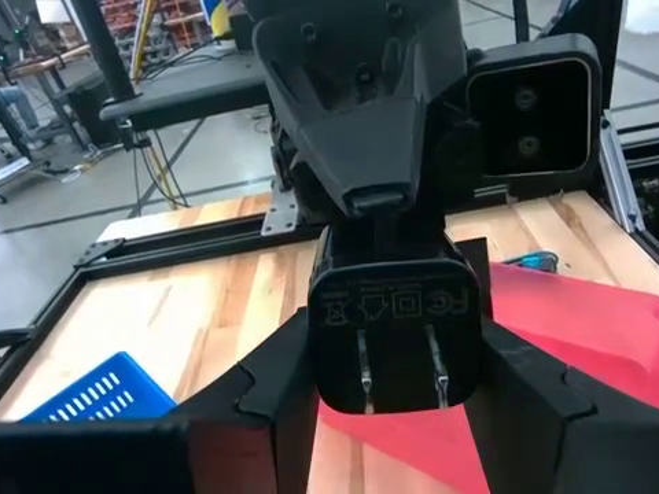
point (654, 43) depth estimate (feet)	11.6
point (26, 238) depth estimate (feet)	9.7
point (464, 461) z distance from camera (feet)	1.0
